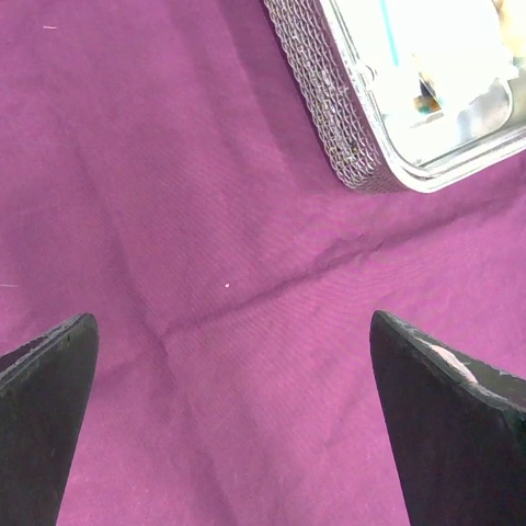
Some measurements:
<question>How far apart are the fingertips and the cloth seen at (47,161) in centimeters?</question>
<answer>Distance from the claw tips to the cloth is estimated at 17.5 cm.</answer>
